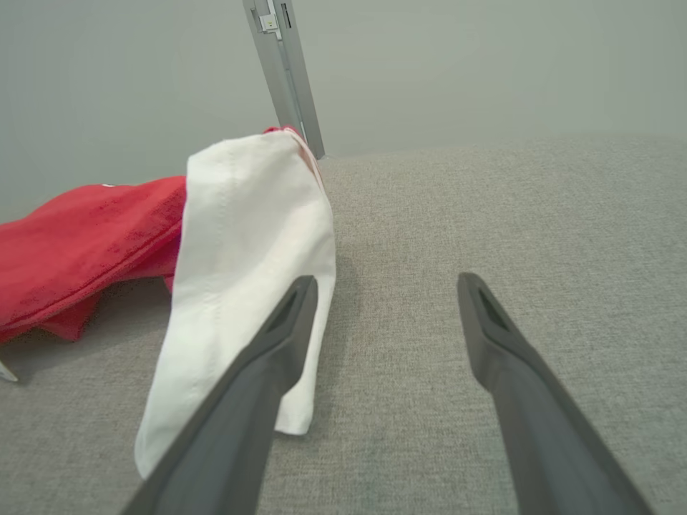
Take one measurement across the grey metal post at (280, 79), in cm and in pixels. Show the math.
Actual span ≈ 7.4 cm
Endpoints: (266, 83), (307, 73)
Span in the image = √((307 - 266)² + (83 - 73)²) = 42 px
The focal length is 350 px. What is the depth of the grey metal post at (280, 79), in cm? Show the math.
Depth = focal length · actual span / span in the image = 350 · 7.4 / 42 = 61.7 cm
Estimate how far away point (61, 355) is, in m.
0.207
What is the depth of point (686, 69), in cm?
54.3
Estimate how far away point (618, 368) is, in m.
0.164
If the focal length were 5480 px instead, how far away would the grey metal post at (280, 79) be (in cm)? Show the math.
Depth = focal length · actual span / span in the image = 5480 · 7.4 / 42 = 965.5 cm
